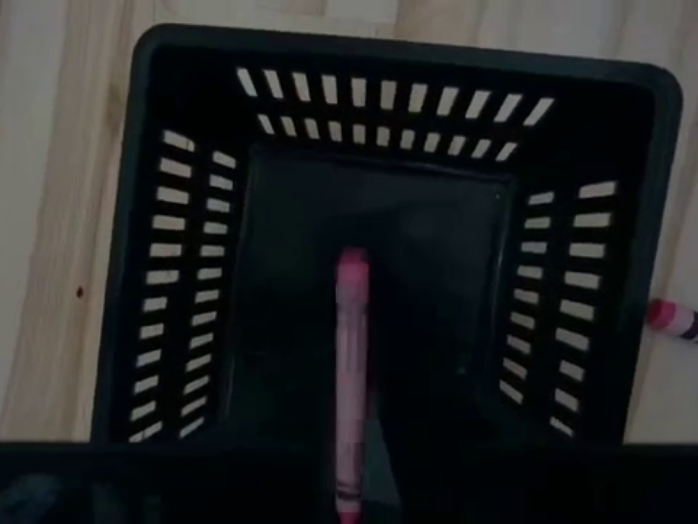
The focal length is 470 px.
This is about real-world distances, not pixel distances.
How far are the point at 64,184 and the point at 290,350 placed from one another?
98 mm

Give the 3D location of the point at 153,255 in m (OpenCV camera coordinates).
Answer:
(-0.049, -0.002, 0.114)

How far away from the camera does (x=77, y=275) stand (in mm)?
159

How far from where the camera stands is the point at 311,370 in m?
0.079

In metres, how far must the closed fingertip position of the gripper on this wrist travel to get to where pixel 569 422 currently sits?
0.049

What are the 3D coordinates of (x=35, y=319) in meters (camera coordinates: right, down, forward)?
(-0.113, 0.021, 0.161)

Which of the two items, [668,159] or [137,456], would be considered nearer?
[137,456]

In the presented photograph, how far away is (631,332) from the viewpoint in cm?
9.6

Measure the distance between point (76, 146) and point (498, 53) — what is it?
0.139 meters

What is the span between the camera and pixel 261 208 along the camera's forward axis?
0.497ft

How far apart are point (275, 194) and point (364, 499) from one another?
0.103 m

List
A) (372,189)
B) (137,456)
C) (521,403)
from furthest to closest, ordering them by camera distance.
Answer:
(372,189)
(521,403)
(137,456)

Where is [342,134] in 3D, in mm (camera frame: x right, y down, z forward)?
(-2, -37, 136)

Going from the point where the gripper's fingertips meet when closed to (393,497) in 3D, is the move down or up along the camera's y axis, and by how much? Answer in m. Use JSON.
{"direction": "down", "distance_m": 0.056}

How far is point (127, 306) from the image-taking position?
0.343ft

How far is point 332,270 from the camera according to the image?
15.2 cm

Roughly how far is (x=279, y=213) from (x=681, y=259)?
0.403 ft

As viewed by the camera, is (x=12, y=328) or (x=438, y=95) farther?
(x=12, y=328)

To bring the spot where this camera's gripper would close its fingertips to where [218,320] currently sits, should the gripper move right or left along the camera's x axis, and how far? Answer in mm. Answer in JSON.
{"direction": "left", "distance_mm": 44}

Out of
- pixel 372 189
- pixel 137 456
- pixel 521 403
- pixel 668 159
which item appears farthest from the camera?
pixel 372 189

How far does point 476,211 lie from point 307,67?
71 millimetres

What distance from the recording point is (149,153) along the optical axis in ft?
0.342

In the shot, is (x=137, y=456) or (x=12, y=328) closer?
(x=137, y=456)

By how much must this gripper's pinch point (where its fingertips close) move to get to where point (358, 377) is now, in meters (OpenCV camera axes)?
(0.000, 0.015, 0.034)

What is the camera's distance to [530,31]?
0.483 feet

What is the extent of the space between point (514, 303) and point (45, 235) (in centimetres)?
15.8

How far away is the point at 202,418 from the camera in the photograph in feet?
0.480
